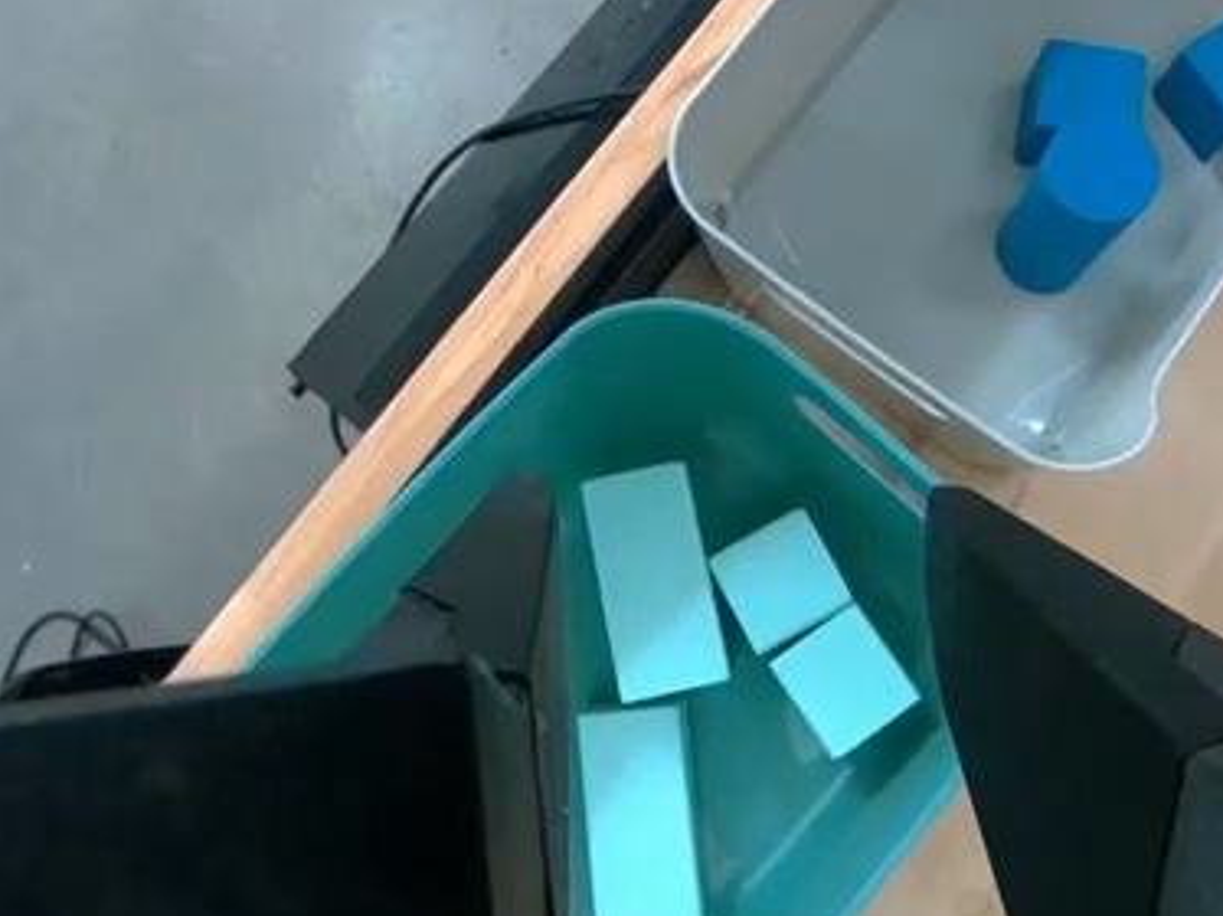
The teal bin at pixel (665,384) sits 29.1 centimeters from the camera.
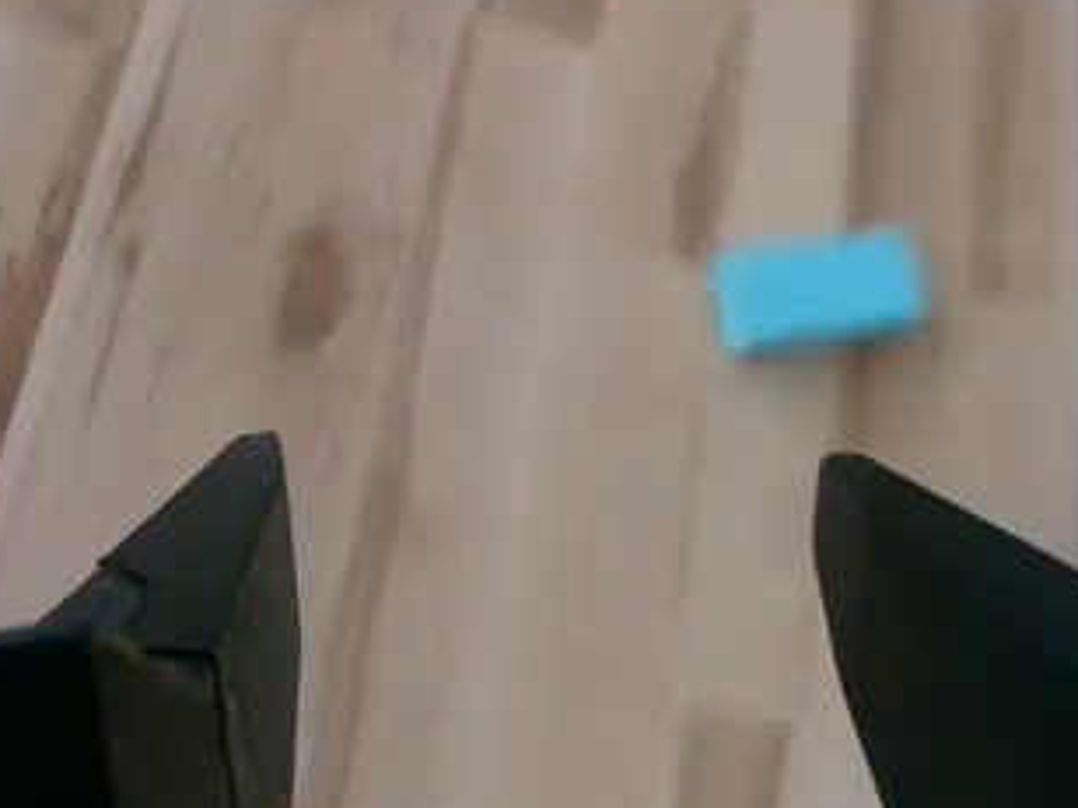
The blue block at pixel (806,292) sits 33.0 centimeters from the camera.
